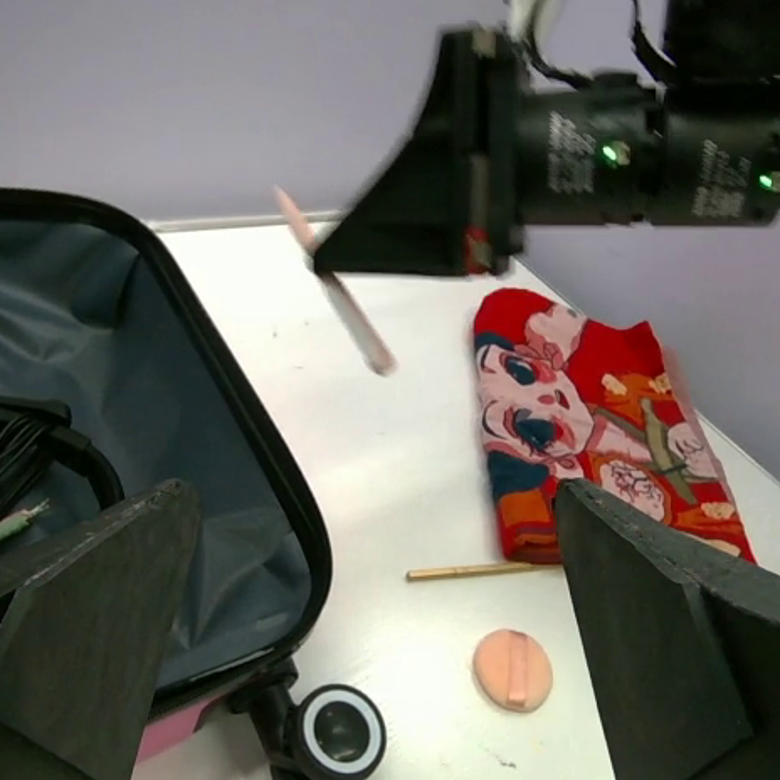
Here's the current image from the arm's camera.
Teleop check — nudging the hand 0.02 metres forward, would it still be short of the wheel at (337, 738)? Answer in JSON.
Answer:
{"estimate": false}
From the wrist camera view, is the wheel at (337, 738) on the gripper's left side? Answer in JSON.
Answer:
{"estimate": true}
